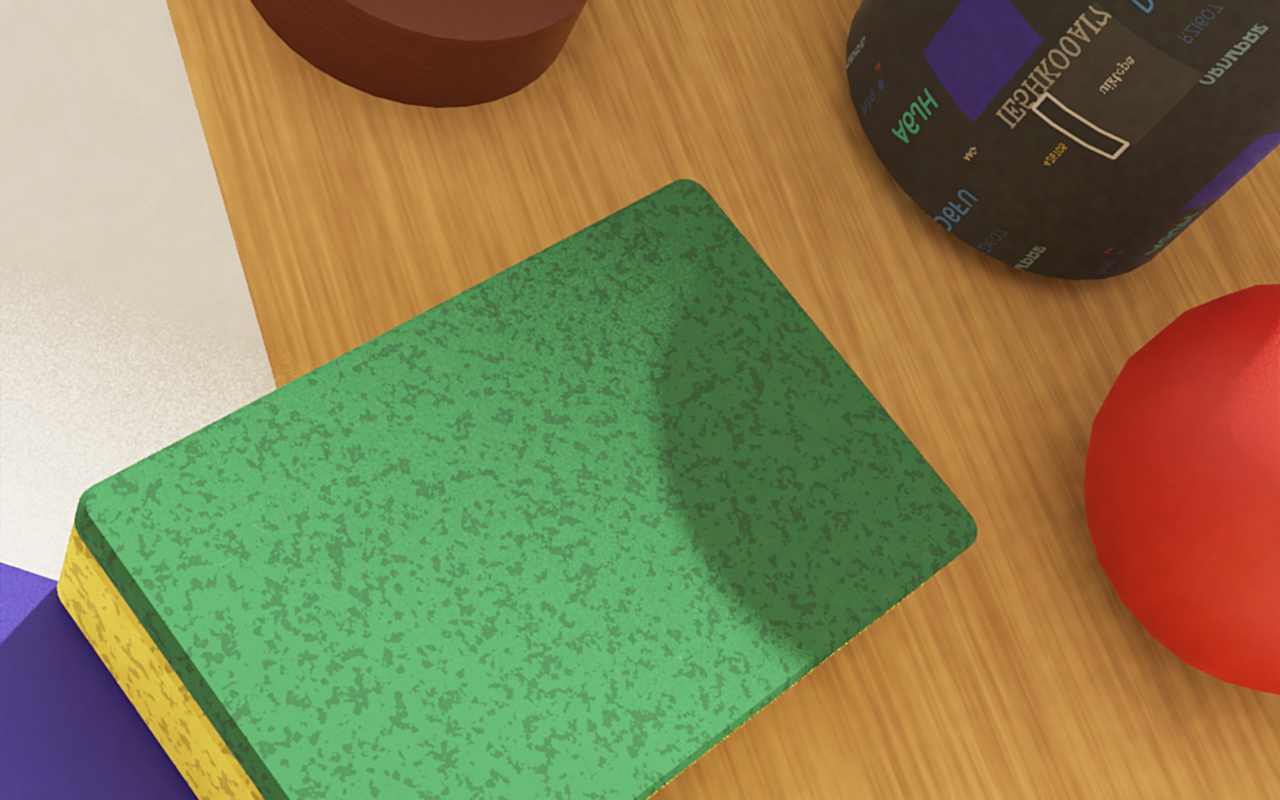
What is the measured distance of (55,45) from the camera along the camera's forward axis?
0.979ft

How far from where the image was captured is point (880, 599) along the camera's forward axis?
268 mm

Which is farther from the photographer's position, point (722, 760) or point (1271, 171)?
point (1271, 171)

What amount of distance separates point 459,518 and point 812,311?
0.102 metres

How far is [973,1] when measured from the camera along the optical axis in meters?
0.313

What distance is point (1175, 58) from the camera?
0.294m

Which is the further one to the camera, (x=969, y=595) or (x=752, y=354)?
(x=969, y=595)

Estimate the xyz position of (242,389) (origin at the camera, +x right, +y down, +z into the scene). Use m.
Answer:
(-0.061, -0.002, 0.281)

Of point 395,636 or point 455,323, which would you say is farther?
point 455,323

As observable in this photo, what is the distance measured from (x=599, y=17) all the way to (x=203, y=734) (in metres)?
0.166

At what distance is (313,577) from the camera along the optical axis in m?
0.238

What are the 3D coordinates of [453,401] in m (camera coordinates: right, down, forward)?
(-0.026, 0.000, 0.258)

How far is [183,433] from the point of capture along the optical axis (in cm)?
27.4

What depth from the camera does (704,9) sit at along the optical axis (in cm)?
35.5

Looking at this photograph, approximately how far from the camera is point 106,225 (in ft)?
0.939

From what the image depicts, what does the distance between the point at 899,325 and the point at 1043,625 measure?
6.0 centimetres

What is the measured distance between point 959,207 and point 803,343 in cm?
6.6
